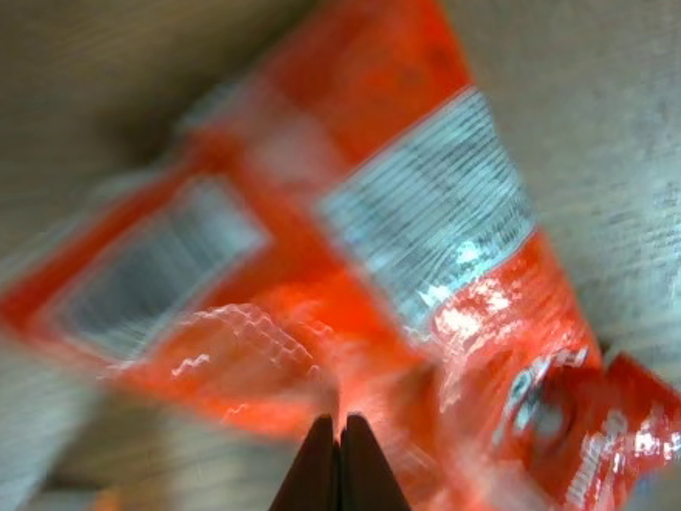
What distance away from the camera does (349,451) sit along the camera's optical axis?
76 mm

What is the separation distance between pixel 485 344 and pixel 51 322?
8.5cm

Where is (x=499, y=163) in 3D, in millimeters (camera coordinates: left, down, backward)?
(-30, -18, -96)

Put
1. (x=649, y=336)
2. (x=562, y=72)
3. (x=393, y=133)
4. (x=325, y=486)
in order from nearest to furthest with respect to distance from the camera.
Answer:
(x=325, y=486), (x=393, y=133), (x=562, y=72), (x=649, y=336)

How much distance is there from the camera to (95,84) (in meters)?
0.11

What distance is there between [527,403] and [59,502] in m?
0.14

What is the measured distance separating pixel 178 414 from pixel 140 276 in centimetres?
6.9

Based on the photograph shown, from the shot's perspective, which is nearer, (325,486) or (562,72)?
(325,486)

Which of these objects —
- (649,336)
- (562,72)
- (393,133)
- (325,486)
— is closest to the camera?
(325,486)

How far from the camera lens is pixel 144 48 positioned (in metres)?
0.11

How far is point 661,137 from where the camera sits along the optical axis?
0.385 ft

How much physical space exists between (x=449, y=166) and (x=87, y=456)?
139mm

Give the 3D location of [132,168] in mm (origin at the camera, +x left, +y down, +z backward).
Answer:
(50, -21, -121)

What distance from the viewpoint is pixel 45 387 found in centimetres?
14.4

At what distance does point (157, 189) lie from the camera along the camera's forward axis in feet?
0.31

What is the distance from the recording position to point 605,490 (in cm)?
11.2

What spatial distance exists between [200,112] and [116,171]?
0.03m

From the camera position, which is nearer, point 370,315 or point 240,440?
point 370,315

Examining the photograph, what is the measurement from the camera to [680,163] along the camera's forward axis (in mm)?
120

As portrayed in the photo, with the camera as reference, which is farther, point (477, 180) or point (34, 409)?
point (34, 409)

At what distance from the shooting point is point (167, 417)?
0.15 m

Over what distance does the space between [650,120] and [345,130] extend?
77 millimetres

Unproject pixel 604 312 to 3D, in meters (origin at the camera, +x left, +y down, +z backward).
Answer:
(-0.071, 0.015, -0.134)
